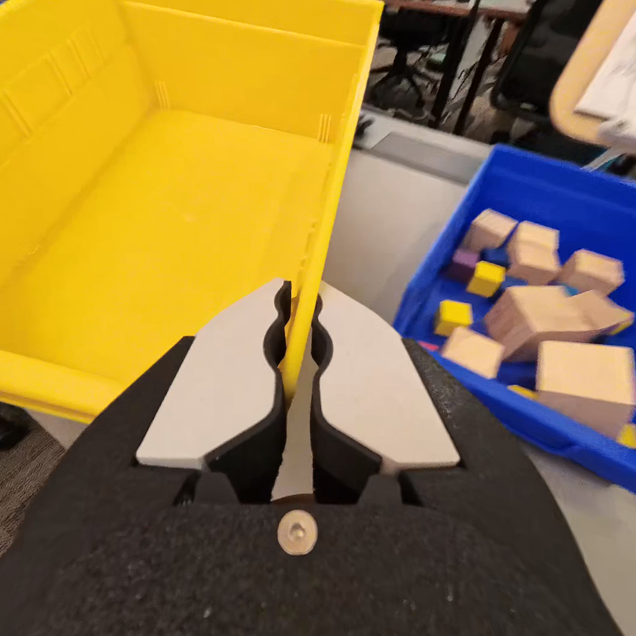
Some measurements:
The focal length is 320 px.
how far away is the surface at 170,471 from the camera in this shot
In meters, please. I'd estimate 0.060m.
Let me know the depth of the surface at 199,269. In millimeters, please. Roughly 221mm from the viewpoint.
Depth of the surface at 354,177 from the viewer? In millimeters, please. It's roughly 516mm from the lens.
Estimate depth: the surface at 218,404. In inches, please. I'd say 2.9in.
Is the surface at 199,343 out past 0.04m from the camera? yes
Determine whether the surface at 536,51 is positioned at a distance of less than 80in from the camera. yes
